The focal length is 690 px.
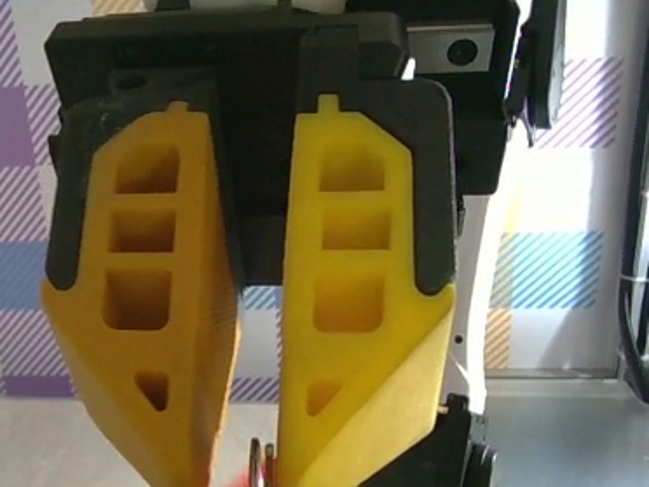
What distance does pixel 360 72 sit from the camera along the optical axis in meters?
0.123

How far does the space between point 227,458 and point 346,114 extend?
0.572 m

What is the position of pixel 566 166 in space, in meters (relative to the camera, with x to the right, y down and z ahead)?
(0.243, -0.077, 0.728)

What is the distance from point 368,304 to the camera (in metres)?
0.107

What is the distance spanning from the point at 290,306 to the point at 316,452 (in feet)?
0.070

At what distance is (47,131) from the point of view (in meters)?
0.733

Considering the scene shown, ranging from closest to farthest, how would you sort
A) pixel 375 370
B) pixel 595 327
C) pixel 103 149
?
1. pixel 375 370
2. pixel 103 149
3. pixel 595 327

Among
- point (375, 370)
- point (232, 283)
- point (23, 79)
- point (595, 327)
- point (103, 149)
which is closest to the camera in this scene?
point (375, 370)

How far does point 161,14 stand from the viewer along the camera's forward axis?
136mm

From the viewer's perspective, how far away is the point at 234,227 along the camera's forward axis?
0.150 metres

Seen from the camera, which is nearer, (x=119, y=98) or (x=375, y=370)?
(x=375, y=370)

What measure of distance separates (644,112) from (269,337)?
44.8 centimetres

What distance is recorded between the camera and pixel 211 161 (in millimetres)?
121

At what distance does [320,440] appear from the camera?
91mm

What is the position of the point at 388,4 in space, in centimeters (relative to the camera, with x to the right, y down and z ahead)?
(1.3, -4.9, 14.5)

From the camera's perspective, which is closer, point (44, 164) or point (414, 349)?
point (414, 349)

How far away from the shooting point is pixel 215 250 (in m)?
0.120

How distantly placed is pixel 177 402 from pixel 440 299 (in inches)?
1.61

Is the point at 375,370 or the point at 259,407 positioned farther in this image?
the point at 259,407

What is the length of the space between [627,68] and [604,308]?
0.821ft

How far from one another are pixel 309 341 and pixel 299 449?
1.5 cm

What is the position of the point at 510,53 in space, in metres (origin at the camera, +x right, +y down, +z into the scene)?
(0.039, -0.040, 0.150)

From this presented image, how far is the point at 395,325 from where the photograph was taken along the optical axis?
9.9 centimetres
